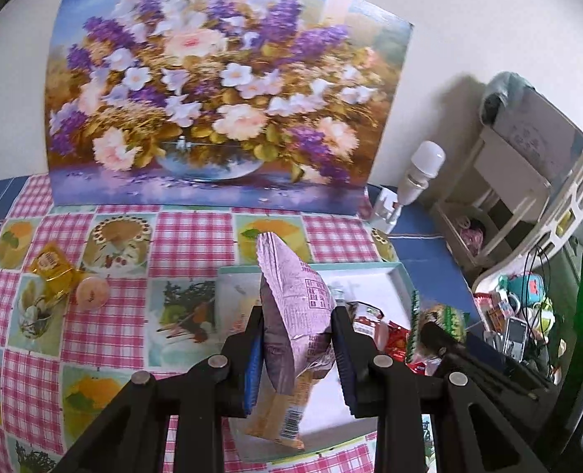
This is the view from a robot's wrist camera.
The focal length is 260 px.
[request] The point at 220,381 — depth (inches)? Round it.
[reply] Looks like 3 in.
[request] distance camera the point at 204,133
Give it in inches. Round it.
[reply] Estimated at 14 in.
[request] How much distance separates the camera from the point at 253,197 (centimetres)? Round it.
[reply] The depth is 43 cm.
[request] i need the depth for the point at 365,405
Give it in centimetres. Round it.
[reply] Depth: 6 cm.
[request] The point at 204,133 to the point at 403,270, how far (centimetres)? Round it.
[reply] Estimated: 38 cm.
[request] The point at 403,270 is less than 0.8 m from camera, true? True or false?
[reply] true
